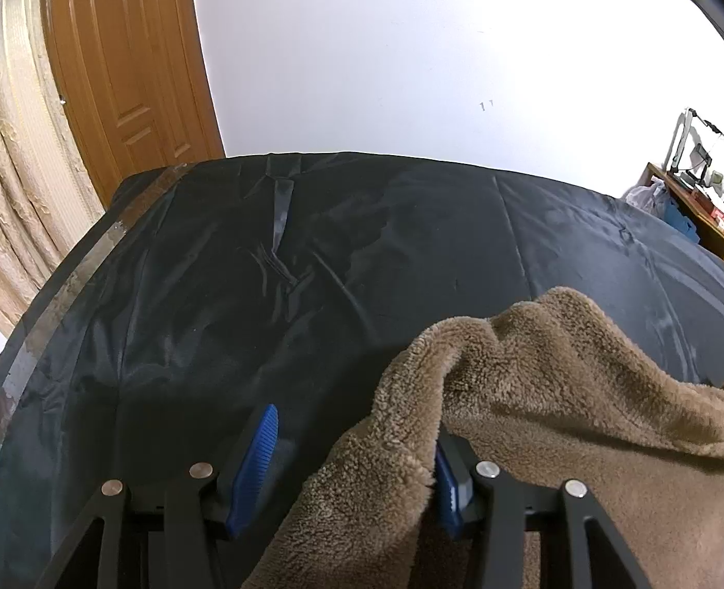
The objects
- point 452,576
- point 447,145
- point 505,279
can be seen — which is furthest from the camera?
point 447,145

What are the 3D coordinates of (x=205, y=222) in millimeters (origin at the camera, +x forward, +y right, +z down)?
(265, -143, -70)

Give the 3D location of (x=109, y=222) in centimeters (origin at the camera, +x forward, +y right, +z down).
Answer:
(29.3, -30.5, -9.9)

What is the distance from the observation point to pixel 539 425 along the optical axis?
0.383ft

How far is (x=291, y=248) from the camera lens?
9.04 inches

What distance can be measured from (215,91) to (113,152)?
0.698 m

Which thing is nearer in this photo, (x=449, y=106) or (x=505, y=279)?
(x=505, y=279)

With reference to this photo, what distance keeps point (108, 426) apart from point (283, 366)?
0.116 metres

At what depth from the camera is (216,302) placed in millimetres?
194

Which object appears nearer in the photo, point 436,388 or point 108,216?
point 436,388

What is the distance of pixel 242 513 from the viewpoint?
65 mm

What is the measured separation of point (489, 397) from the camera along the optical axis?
0.121 meters

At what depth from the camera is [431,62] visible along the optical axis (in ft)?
3.460

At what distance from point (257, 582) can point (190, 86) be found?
5.423 ft

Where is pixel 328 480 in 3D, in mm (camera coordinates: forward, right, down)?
(83, -9, 55)

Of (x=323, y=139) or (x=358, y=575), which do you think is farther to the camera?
(x=323, y=139)

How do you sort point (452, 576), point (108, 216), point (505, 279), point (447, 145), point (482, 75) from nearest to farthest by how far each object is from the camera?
point (452, 576), point (505, 279), point (108, 216), point (482, 75), point (447, 145)

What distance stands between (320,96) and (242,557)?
1.556 metres

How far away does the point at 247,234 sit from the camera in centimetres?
24.6

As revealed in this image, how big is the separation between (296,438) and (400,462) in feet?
0.222

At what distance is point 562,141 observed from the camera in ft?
3.749

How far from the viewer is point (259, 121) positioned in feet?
4.515

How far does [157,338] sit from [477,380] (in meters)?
0.188
